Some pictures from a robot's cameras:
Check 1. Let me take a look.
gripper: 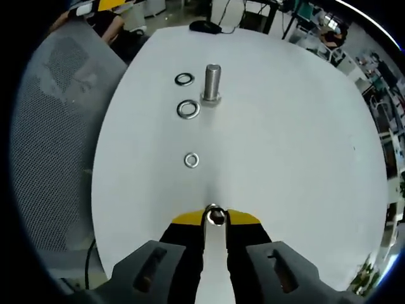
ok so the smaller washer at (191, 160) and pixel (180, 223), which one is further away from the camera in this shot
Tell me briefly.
The smaller washer at (191, 160), it's more distant.

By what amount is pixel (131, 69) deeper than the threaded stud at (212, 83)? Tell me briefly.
About 70 millimeters further away.

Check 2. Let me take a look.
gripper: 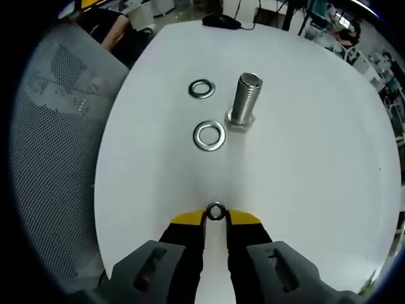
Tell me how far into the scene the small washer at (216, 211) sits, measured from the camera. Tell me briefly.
It's 125 millimeters away.

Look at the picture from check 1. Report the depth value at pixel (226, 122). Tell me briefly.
It's about 195 millimeters away.

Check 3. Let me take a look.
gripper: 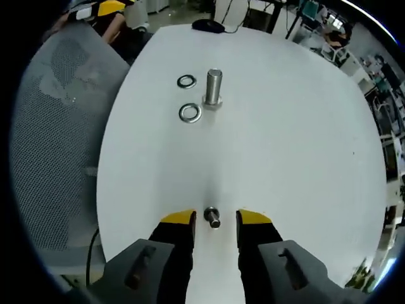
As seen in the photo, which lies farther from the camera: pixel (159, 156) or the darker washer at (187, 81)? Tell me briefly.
My answer is the darker washer at (187, 81).

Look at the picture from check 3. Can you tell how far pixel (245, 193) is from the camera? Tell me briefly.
The camera is 177 millimeters from pixel (245, 193).

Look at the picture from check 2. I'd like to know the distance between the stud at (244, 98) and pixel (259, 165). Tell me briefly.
approx 73 millimeters

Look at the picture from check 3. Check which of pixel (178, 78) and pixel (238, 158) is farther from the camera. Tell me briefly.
My answer is pixel (178, 78).

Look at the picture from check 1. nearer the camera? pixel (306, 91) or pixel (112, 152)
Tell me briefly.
Pixel (112, 152) is closer.

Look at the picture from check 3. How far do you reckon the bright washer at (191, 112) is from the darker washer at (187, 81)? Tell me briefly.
Estimated: 75 millimeters.

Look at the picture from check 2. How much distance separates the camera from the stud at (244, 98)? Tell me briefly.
Somewhere near 103 millimeters.

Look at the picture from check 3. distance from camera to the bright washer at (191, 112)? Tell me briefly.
The camera is 206 millimeters from the bright washer at (191, 112).

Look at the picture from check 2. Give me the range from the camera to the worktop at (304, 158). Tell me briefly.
Around 138 millimeters.

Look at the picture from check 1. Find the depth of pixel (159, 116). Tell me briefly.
That's 191 millimeters.

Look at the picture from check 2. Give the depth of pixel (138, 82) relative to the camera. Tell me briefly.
Roughly 184 millimeters from the viewpoint.

